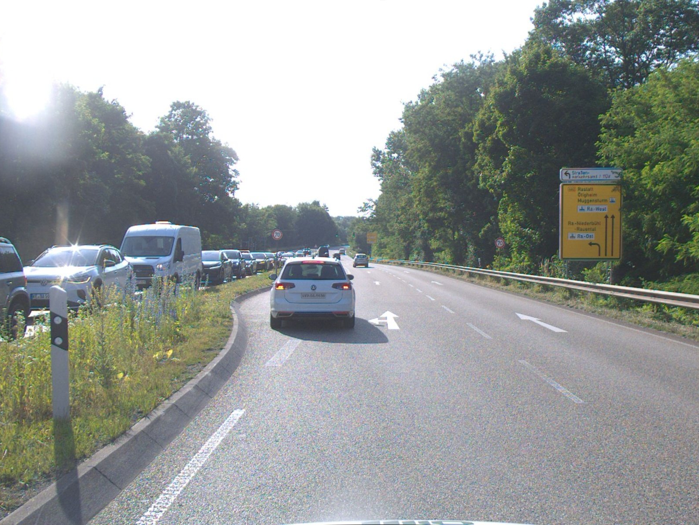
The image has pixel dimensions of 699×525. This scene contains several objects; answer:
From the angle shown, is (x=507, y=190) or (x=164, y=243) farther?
(x=507, y=190)

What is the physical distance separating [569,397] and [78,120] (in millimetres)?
46311

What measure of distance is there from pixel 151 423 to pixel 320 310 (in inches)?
301

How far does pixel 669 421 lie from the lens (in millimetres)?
6550

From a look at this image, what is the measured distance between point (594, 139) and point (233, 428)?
35.6m

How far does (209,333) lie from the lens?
1182 centimetres

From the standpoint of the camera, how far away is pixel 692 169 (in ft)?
80.5

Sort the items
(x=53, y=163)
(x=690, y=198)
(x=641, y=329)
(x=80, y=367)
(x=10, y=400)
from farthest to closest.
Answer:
1. (x=53, y=163)
2. (x=690, y=198)
3. (x=641, y=329)
4. (x=80, y=367)
5. (x=10, y=400)

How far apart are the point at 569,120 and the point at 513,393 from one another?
32256 millimetres

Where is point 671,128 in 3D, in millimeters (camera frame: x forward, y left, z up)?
(27936, -13020, 5160)

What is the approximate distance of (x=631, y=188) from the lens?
3128 centimetres

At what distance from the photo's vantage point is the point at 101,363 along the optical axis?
26.2ft

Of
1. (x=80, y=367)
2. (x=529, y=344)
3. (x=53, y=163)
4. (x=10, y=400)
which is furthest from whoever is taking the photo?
(x=53, y=163)

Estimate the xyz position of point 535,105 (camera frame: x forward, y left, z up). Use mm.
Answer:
(38625, -10330, 8278)

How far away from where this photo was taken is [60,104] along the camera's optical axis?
4427 centimetres

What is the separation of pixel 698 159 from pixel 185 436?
22.6 metres

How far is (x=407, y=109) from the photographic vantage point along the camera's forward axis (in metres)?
58.9

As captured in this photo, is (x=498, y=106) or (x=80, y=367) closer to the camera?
(x=80, y=367)

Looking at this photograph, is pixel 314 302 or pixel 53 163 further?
pixel 53 163

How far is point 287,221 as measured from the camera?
43.0 m

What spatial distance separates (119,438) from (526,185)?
3524cm

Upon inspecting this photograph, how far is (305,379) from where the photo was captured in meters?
8.77

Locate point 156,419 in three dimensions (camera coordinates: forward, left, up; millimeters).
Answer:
(5969, 1608, -1250)
